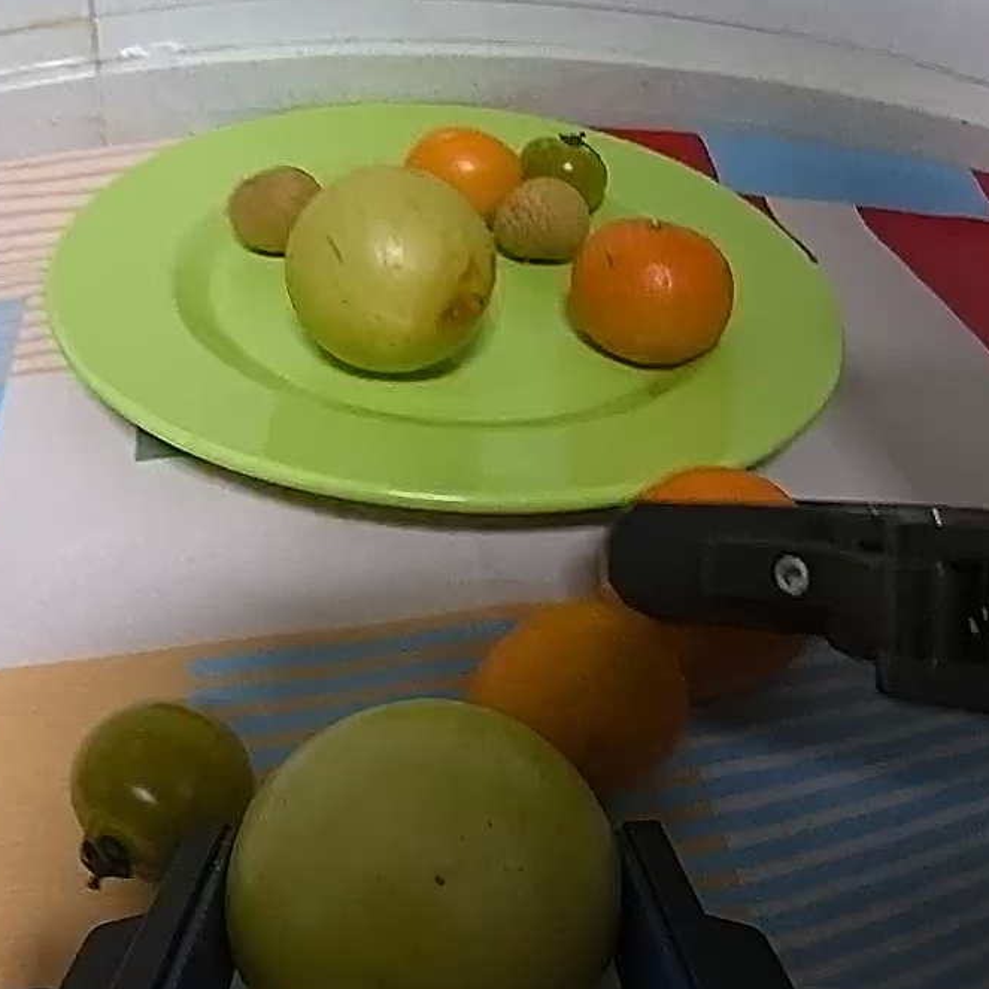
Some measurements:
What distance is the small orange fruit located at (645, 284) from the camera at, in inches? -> roughly 8.3 inches
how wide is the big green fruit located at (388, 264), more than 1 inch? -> yes
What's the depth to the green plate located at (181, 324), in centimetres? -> roughly 21.7 centimetres
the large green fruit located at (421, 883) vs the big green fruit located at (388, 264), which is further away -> the big green fruit
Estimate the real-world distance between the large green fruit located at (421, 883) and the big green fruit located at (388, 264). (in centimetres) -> roughly 14.4 centimetres
